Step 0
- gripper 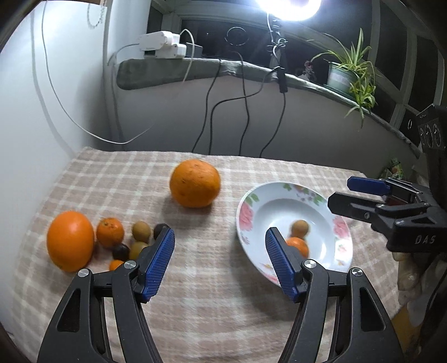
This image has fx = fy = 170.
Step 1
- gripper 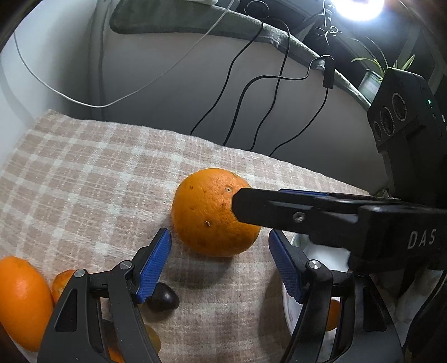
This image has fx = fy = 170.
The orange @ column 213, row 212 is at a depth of 11 cm.
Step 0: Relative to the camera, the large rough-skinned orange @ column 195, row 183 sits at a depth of 21 cm.
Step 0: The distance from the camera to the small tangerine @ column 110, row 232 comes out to 16 cm.
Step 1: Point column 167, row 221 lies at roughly 15 cm from the camera.
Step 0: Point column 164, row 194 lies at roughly 25 cm from the camera.
